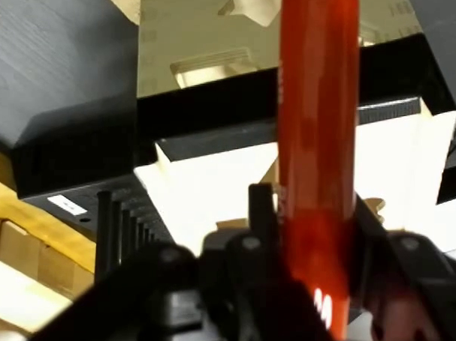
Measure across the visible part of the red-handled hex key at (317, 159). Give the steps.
Physical size ≈ 1.9 cm
Endpoints: (279, 158), (353, 161)
Apparent size = √((353 - 279)² + (161 - 158)²) = 74 px
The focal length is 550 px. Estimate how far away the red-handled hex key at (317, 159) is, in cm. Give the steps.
Depth = focal length · physical size / apparent size = 550 · 1.9 / 74 = 14.1 cm
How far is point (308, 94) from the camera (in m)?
0.136
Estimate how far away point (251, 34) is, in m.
0.284
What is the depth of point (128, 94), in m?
0.422
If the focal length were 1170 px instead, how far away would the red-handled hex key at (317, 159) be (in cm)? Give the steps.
Depth = focal length · physical size / apparent size = 1170 · 1.9 / 74 = 30.0 cm
